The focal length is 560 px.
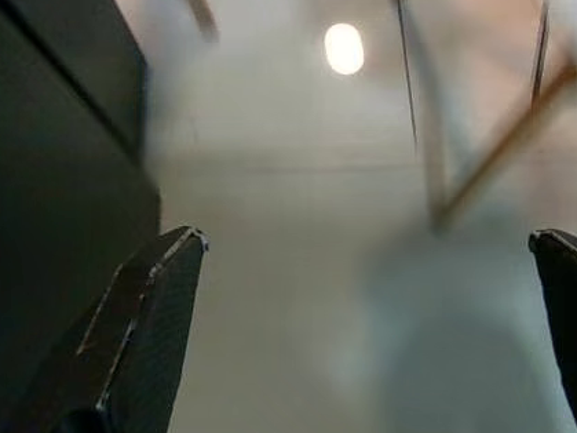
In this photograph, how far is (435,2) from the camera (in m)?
0.875

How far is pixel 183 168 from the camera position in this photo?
81.1 centimetres

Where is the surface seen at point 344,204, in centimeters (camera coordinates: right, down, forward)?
(8.0, -1.7, 78.9)

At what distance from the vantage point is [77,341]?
76mm

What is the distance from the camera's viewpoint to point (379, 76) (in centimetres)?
83.5

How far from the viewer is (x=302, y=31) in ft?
2.844

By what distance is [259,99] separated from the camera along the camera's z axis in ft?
2.733

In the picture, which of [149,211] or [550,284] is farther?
[149,211]

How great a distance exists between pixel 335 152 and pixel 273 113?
0.358 ft

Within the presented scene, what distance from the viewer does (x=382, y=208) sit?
0.785 meters

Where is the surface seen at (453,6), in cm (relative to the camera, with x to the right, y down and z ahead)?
(26.7, -34.0, 87.1)

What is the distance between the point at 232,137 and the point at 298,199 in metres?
0.133

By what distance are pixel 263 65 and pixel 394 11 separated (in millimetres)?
231

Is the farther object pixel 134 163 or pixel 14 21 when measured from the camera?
pixel 134 163

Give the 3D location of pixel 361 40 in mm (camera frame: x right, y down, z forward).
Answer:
(114, -275, 857)

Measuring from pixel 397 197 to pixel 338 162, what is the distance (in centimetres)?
9.8

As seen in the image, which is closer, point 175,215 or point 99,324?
point 99,324

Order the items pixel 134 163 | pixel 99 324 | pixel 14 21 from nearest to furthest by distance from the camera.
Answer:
pixel 99 324 → pixel 14 21 → pixel 134 163

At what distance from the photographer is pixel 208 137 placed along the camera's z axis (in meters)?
0.820

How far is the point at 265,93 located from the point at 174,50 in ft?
0.519

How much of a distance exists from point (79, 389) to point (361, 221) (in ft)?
2.377

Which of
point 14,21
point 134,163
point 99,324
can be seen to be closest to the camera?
point 99,324

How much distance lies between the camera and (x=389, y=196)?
0.787 m
